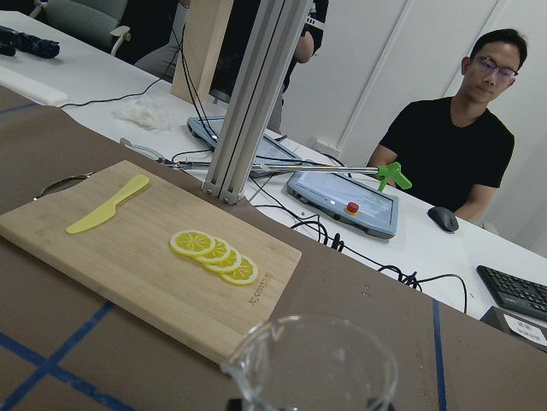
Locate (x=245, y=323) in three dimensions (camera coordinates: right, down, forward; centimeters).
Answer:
(-3.3, 13.7, 45.4)

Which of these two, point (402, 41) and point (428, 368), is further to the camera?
point (402, 41)

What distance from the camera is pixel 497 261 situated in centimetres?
111.7

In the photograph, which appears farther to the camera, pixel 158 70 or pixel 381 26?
pixel 381 26

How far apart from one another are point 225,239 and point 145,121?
0.610 metres

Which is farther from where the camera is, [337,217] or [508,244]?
[508,244]

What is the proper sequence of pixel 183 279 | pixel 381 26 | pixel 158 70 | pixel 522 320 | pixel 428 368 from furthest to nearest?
pixel 381 26
pixel 158 70
pixel 522 320
pixel 428 368
pixel 183 279

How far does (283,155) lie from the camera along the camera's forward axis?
1.132m

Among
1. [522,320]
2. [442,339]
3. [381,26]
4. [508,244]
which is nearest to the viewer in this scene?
[442,339]

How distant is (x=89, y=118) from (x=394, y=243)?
0.826m

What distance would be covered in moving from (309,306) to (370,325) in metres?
0.091

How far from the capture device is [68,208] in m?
0.509

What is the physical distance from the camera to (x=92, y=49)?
1416 mm

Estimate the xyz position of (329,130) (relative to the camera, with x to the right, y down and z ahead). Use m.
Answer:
(0.356, -0.476, 2.559)

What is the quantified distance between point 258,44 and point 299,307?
0.366m

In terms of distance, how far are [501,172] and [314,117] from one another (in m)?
1.276

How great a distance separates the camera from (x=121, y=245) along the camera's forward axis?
48.9 cm

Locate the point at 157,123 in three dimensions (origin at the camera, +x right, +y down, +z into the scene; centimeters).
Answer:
(-31.5, -21.7, 106.5)

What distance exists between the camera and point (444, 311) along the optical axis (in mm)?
644

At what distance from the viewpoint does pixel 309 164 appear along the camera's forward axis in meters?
1.151

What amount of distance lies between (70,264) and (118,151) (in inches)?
12.28

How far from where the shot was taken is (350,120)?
2484 mm

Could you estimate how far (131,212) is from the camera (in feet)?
1.793
